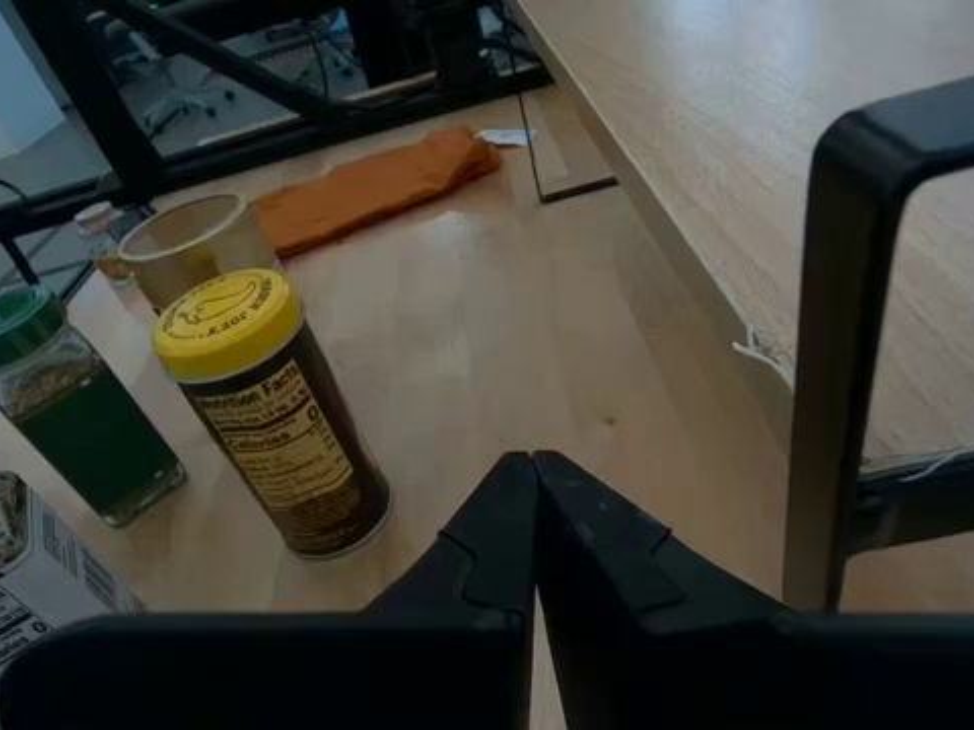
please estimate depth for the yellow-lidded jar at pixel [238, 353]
207 millimeters.
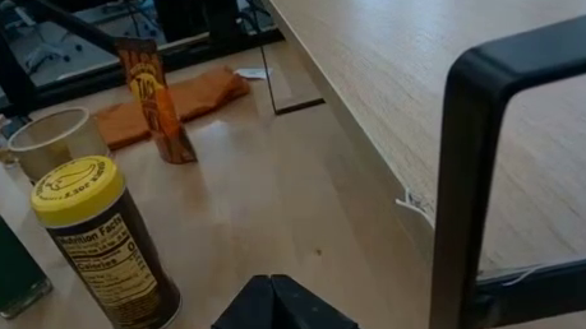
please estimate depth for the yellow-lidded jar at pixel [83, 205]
205 millimeters.
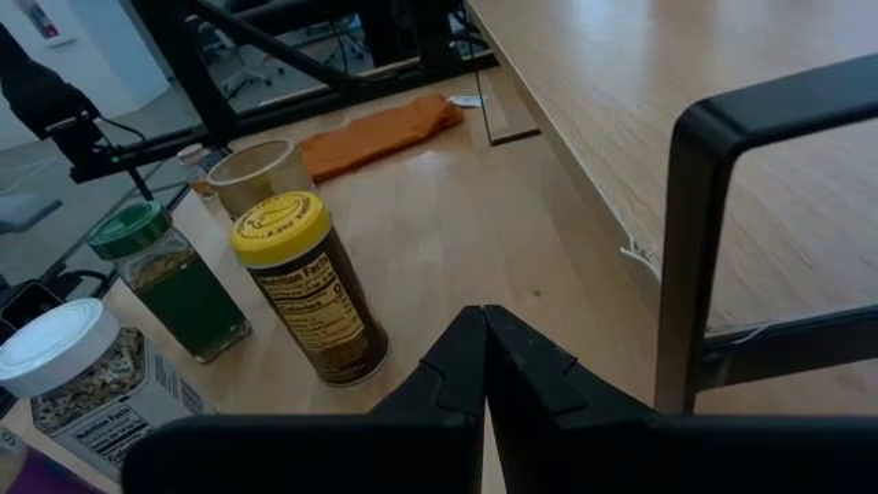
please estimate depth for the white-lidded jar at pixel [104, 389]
190 millimeters.
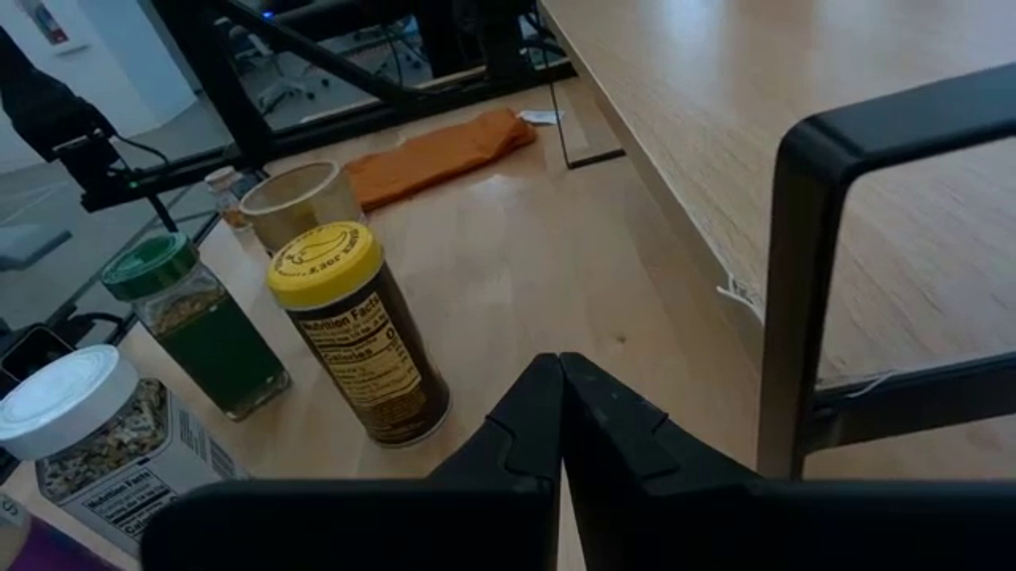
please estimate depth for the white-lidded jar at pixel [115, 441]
189 millimeters.
